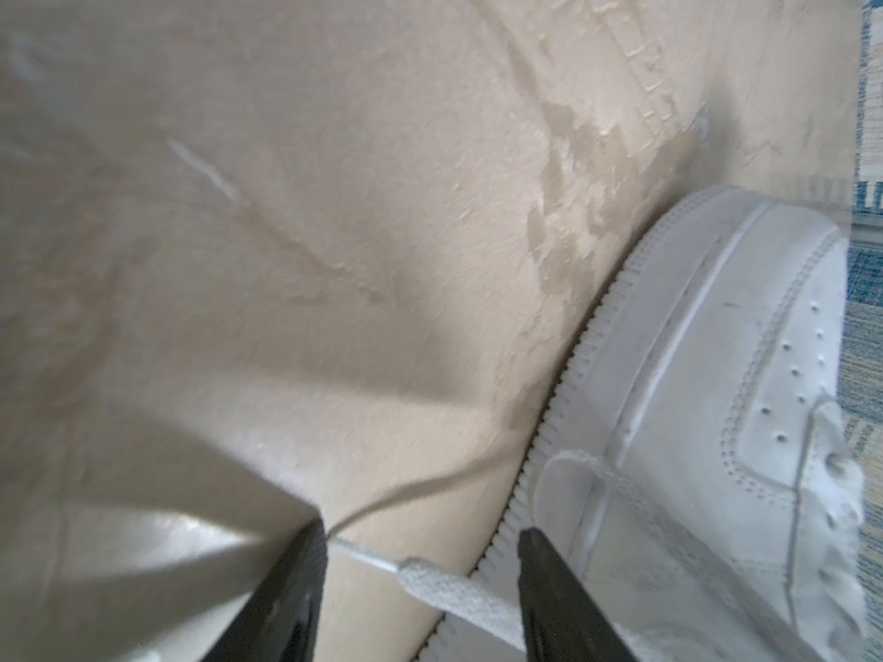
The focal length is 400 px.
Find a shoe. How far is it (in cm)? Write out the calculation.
Location: (689, 485)
Endpoints: (659, 656), (846, 243)
Apparent size = √((846 - 659)² + (656 - 243)²) = 453 px
Real size ≈ 13.3 cm
Distance from the camera = focal length · real size / apparent size = 400 · 13.3 / 453 = 11.7 cm
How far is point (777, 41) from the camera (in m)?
0.177
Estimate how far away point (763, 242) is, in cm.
12.7
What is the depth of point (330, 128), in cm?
7.0
